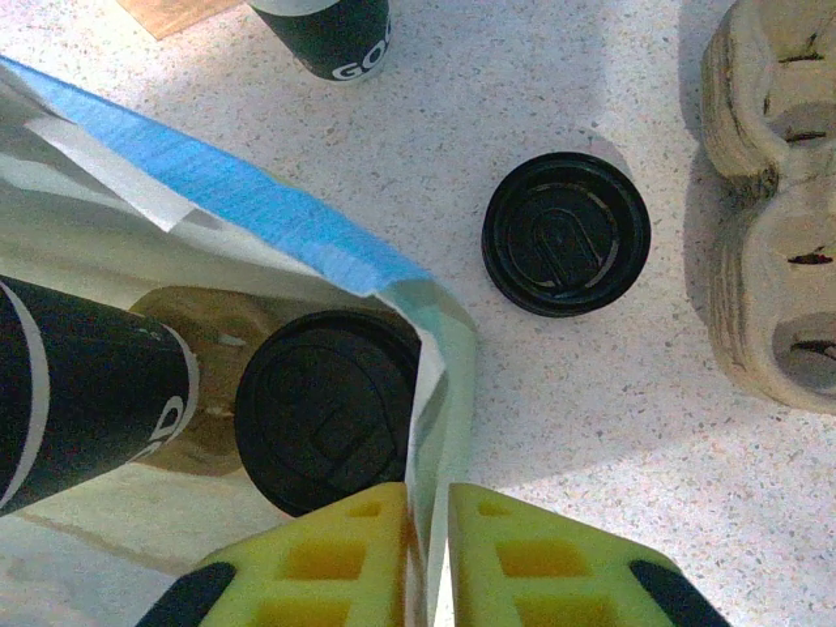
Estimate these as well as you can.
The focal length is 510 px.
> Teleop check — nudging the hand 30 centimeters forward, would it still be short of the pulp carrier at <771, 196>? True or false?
false
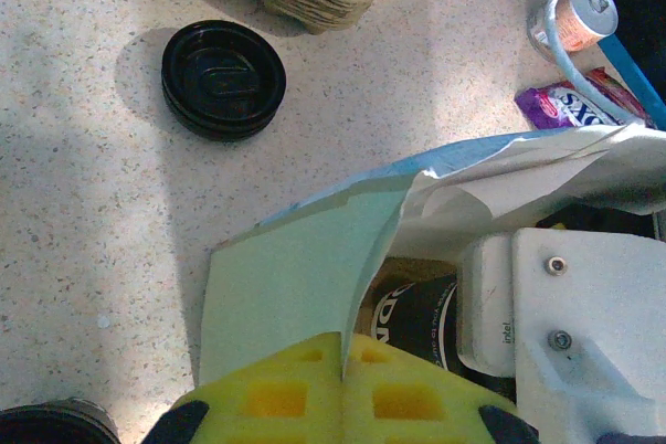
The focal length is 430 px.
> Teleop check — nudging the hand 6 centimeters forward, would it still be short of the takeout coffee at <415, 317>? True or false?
true
